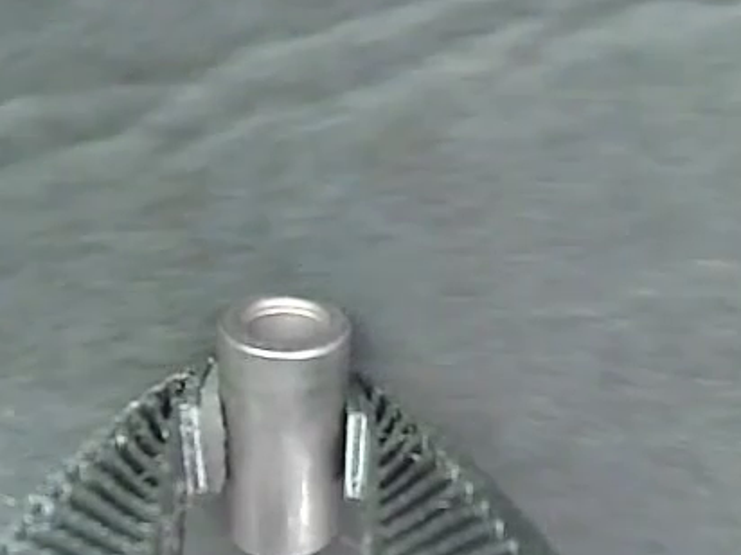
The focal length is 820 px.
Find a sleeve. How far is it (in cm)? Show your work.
Pixel: (283, 422)
Opposite edges: (227, 428), (340, 428)
Apparent size = 340 − 227 = 113 px
Actual size ≈ 1.6 cm
Depth = focal length × actual size / apparent size = 820 × 1.6 / 113 = 11.6 cm
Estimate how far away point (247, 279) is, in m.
0.122
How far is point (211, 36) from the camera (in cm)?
10.6
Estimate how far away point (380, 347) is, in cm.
12.6
